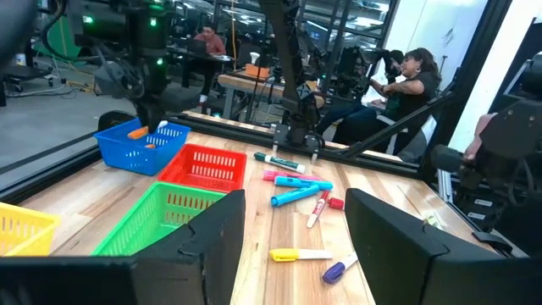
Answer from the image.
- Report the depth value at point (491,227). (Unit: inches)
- 29.8 inches
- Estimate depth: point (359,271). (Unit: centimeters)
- 36.0 centimeters
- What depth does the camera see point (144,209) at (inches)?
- 12.5 inches
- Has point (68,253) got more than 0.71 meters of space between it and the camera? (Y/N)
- N
